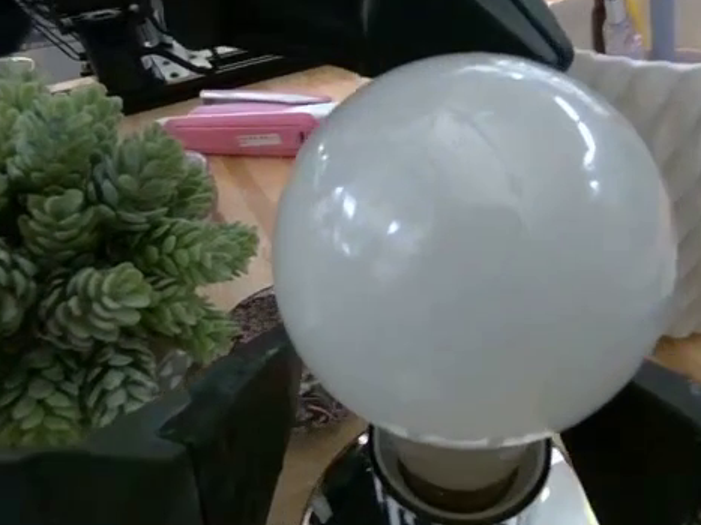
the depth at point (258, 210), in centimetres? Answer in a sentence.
From where the picture was taken, point (258, 210) is about 33.3 cm away.
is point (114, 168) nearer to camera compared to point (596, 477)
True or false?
false
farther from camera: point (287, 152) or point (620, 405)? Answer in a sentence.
Of the pair point (287, 152) and point (620, 405), the one farther out is point (287, 152).
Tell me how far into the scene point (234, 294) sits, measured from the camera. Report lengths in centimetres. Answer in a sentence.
In this image, the depth of point (234, 294) is roughly 26.7 cm.
